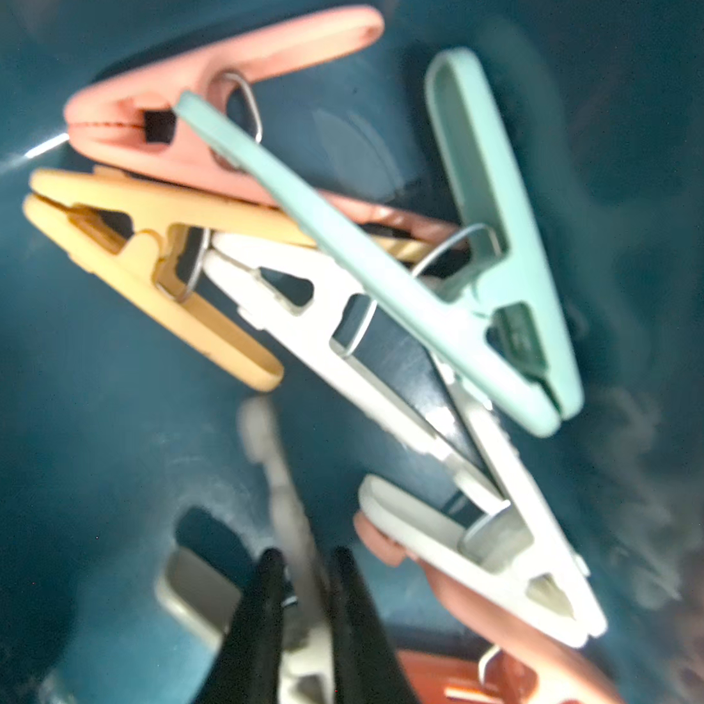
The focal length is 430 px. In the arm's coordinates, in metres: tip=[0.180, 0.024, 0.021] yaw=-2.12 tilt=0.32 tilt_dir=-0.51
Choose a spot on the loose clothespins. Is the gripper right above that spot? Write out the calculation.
Loose clothespins: at (334, 320)
Going straight down, the gripper lands at: (310, 578)
Offset right in the image ≈ 0.004 m
Offset up in the image ≈ 0.054 m
Image right, in the arm's axes = (cos(yaw), sin(yaw)) = (cos(-2.12), sin(-2.12)) = (-0.522, -0.853)
Image up, in the arm's axes = (-sin(yaw), cos(yaw)) = (0.853, -0.522)
Move = offset right × image right + offset up × image up = 0.004 × (-0.522, -0.853) + 0.054 × (0.853, -0.522) = (0.044, -0.032) m
Target = tip + move = (0.180, 0.024) + (0.044, -0.032) = (0.224, -0.008) m
Length of the move = √(0.044² + (-0.032)²) = 0.054 m
Lined up (within 0.02 m)? 0.054 ≥ 0.02, so no
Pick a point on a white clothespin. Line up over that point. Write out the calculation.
White clothespin: at (275, 466)
Going straight down, the gripper lands at: (310, 578)
Offset right in the image ≈ -0.008 m
Offset up in the image ≈ 0.021 m
Image right, in the arm's axes = (cos(yaw), sin(yaw)) = (cos(-2.12), sin(-2.12)) = (-0.522, -0.853)
Image up, in the arm's axes = (-sin(yaw), cos(yaw)) = (0.853, -0.522)
Move = offset right × image right + offset up × image up = -0.008 × (-0.522, -0.853) + 0.021 × (0.853, -0.522) = (0.022, -0.004) m
Target = tip + move = (0.180, 0.024) + (0.022, -0.004) = (0.202, 0.020) m
Length of the move = √(0.022² + (-0.004)²) = 0.022 m
Lined up before moving (within 0.02 m)? 0.022 ≥ 0.02, so no
